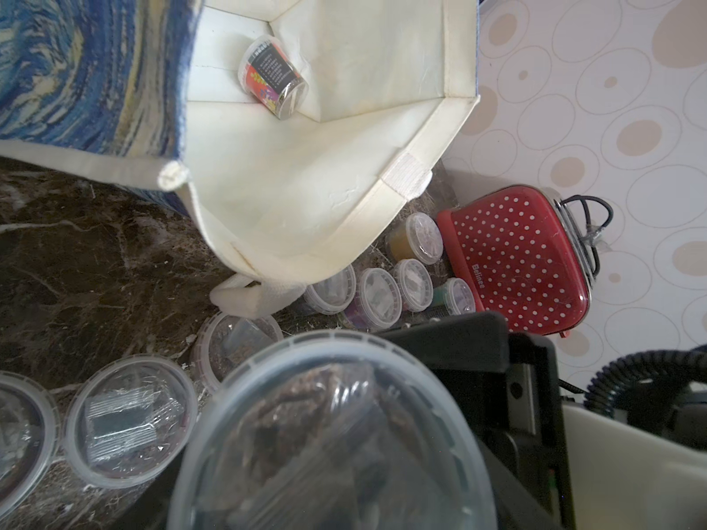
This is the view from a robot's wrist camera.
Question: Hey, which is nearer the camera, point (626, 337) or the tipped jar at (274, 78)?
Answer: tipped jar at (274, 78)

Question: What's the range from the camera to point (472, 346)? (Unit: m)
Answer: 0.114

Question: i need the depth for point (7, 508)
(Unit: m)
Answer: 0.128

